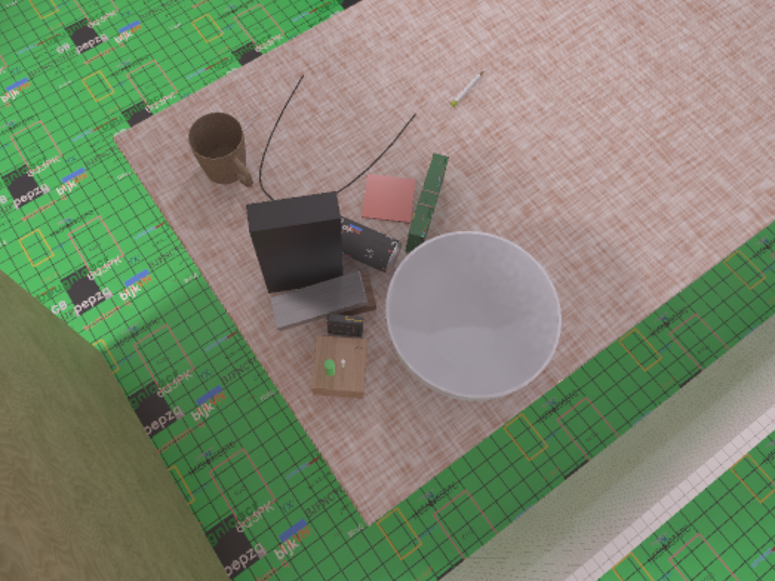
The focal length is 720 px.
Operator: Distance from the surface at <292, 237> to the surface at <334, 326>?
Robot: 17 cm
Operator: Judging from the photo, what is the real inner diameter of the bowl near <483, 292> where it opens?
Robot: 23 cm
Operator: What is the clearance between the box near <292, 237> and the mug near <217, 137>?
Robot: 12 cm
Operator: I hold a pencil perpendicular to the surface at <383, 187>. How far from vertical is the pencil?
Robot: 0°
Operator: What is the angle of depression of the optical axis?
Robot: 70°
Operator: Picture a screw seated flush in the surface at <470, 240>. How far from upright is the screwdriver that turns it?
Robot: 81°
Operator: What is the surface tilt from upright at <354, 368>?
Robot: 90°
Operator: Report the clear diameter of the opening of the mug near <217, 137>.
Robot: 8 cm
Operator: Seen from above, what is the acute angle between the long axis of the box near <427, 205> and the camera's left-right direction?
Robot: 74°
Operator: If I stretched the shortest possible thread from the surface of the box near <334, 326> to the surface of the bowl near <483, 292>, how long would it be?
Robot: 3 cm
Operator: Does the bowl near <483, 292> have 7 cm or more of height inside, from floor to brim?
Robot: yes
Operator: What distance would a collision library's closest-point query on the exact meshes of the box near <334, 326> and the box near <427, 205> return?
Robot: 14 cm
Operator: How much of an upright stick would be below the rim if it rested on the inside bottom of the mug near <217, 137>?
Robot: 9 cm
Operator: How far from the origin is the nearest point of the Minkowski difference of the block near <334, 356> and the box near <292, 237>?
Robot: 9 cm
